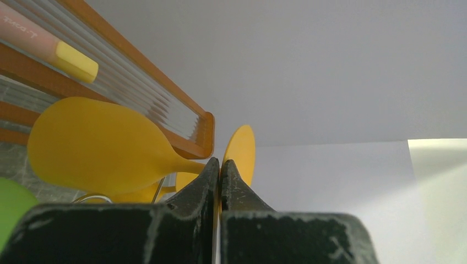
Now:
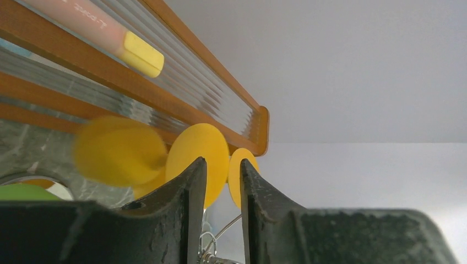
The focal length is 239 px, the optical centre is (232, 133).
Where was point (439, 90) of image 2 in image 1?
[358, 97]
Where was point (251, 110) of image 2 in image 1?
[197, 116]
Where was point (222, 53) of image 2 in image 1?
[170, 63]
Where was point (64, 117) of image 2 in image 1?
[0, 126]
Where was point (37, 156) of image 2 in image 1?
out of view
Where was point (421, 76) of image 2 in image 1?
[342, 85]
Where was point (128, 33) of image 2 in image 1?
[60, 43]
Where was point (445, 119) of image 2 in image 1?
[368, 122]
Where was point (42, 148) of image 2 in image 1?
out of view
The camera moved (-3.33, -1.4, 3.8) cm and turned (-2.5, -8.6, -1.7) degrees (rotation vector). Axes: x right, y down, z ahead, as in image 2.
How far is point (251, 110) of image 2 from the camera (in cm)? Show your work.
Match in image 1: (197, 116)
Lens distortion: small
With the camera's turn undone = (197, 116) rotated by (2.5, 8.6, 1.7) degrees = (234, 105)
Parallax in x = 234 - 251 = -17 px
Pixels from centre = 234 - 232 = 2 px
Depth = (focal length * move right - pixels from centre * move ahead) / parallax = (239 * (-3.33) - 2 * 3.8) / (-17) = (-795.87 - 7.6) / (-17) = -803.47 / (-17) = 47.3 cm
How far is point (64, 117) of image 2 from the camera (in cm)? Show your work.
Match in image 1: (0, 126)
Lens distortion: small
With the camera's turn undone = (0, 126) rotated by (2.5, 8.6, 1.7) degrees = (61, 111)
Parallax in y = 111 - 117 = -6 px, too small to triangulate
Depth: about 40.2 cm
